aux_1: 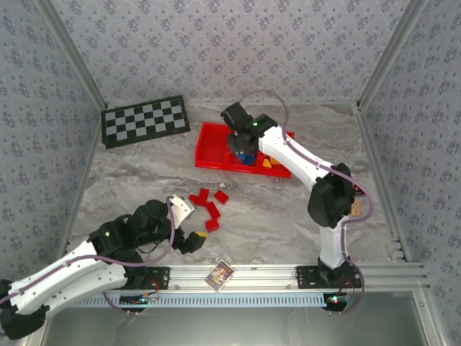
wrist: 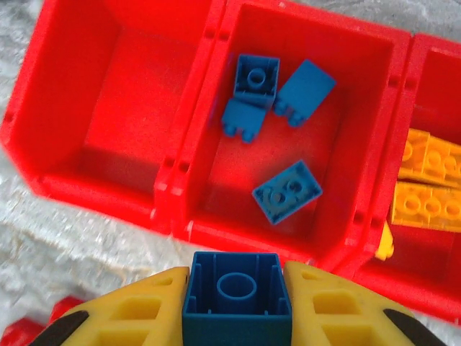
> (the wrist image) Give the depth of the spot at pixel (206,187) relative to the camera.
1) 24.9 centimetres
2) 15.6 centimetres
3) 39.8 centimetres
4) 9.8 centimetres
1)
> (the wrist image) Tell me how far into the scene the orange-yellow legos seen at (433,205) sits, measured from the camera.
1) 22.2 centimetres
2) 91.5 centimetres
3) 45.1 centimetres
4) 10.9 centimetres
1)
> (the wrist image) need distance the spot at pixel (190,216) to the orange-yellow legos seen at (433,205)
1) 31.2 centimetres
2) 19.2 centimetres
2)
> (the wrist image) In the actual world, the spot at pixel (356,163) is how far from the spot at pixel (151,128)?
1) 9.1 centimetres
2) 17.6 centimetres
2)
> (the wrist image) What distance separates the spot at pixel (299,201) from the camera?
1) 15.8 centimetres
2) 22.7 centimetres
2)
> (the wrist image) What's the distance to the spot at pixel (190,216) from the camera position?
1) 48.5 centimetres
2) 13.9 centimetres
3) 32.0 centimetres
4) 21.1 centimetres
4)
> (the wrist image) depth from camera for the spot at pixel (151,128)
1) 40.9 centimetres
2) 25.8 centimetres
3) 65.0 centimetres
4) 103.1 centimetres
2)
